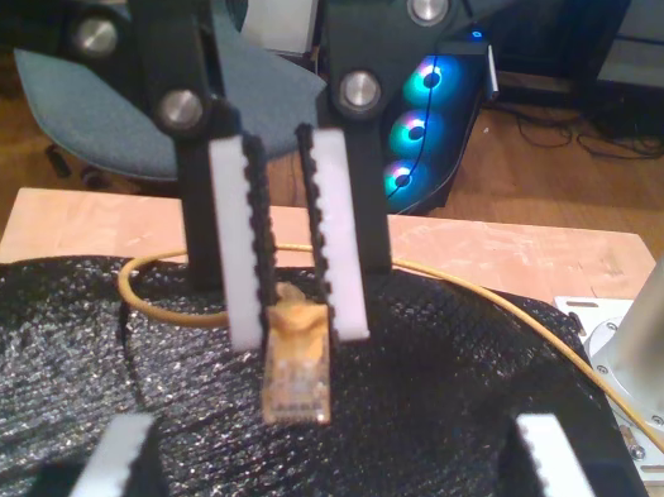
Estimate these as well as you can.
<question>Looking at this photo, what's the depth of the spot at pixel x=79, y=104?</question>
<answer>119.8 centimeters</answer>
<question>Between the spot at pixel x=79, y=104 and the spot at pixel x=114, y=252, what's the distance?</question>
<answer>64.2 centimeters</answer>
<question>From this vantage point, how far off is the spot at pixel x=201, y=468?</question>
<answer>41.2 centimeters</answer>
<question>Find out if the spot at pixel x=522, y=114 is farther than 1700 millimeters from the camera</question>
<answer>Yep</answer>
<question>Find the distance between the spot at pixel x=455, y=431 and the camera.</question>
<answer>45.6 centimeters</answer>
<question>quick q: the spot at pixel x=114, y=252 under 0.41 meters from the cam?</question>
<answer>Nope</answer>
